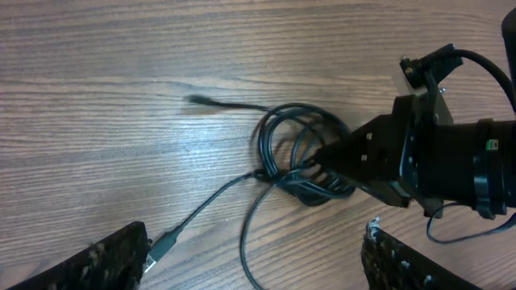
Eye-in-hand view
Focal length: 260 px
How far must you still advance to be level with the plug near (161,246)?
11.6 cm
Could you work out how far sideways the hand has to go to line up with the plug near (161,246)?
left by 9.5 cm
